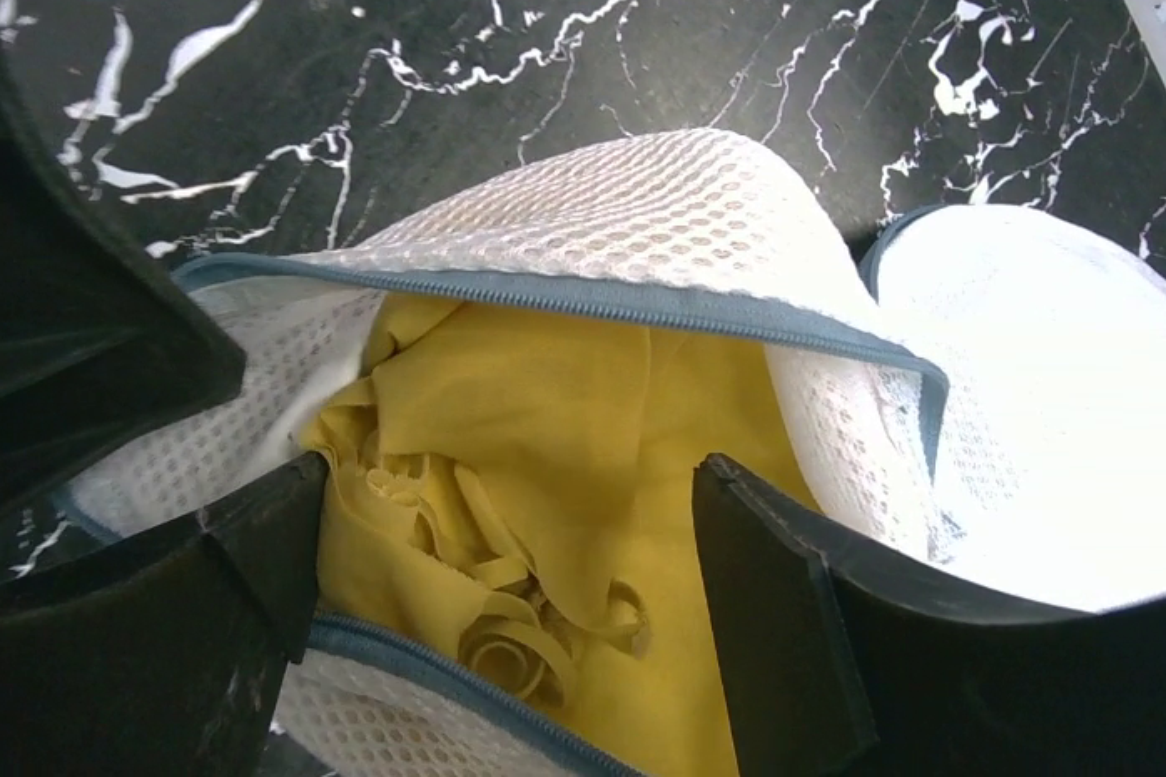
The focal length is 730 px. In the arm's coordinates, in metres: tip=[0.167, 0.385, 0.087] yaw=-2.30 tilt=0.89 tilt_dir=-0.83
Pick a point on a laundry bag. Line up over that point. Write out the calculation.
Laundry bag: pixel (1003, 393)
Where the gripper would land: (510, 468)
Error right in the picture ≈ 0.163 m
Error up in the picture ≈ 0.014 m
Picture right, in the arm's axes = (cos(yaw), sin(yaw)) = (cos(-2.30), sin(-2.30)) = (-0.666, -0.746)
Picture up, in the arm's axes = (-sin(yaw), cos(yaw)) = (0.746, -0.666)
Move = error right × picture right + error up × picture up = 0.163 × (-0.666, -0.746) + 0.014 × (0.746, -0.666) = (-0.098, -0.131) m
New position = tip + move = (0.167, 0.385) + (-0.098, -0.131) = (0.069, 0.254) m
Length of the move = √((-0.098)² + (-0.131)²) = 0.164 m
Already lined up (within 0.02 m)? 0.164 ≥ 0.02, so no
